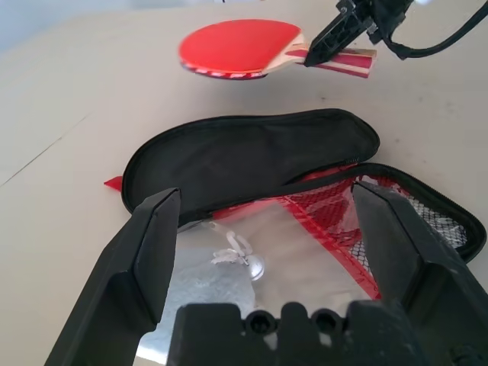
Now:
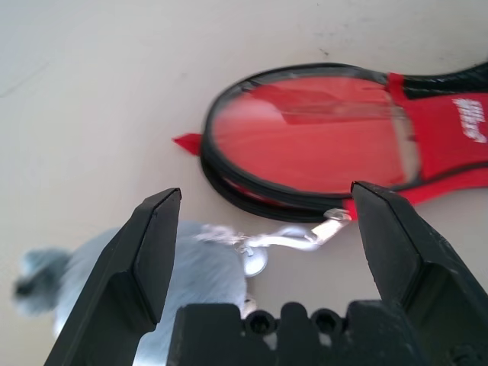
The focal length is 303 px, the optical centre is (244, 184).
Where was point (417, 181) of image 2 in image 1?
hidden
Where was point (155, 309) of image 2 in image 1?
on the gripper
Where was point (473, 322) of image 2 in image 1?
on the gripper
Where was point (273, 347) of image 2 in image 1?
on the gripper
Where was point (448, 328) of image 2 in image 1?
on the gripper
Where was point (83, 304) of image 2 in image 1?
on the gripper
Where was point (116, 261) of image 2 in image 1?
on the gripper
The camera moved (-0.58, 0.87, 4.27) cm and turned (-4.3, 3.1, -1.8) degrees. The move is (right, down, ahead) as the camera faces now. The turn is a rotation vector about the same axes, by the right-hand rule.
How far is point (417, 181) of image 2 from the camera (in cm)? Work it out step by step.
In image 1: hidden, so can't triangulate
Depth ≈ 20.7 cm
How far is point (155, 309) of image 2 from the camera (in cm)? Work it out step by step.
In image 1: it moves with the camera, so can't triangulate
Depth ≈ 8.8 cm
